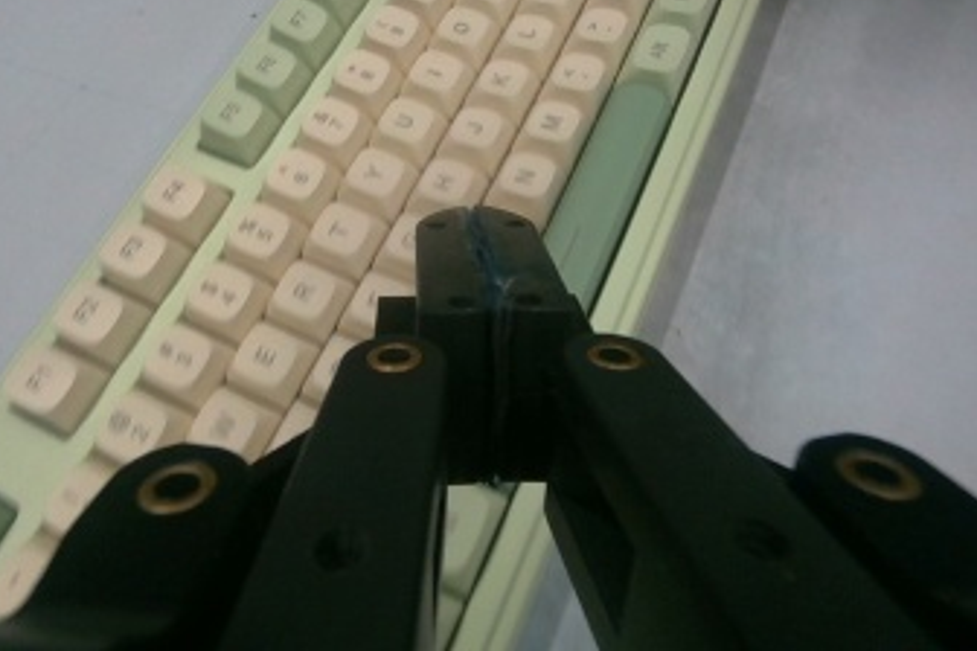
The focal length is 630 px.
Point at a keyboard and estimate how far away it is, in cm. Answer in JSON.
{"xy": [446, 79], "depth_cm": 18.1}
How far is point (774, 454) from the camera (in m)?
0.156
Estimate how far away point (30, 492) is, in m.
0.148
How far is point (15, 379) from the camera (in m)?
0.149
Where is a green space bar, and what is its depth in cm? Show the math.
Pixel: (600, 196)
Edges: (570, 175), (634, 202)
Span in pixels = √((634 − 570)² + (202 − 175)²) = 69 px
True span ≈ 1.8 cm
Distance from the camera = focal length × true span / span in pixels = 630 × 1.8 / 69 = 16.4 cm
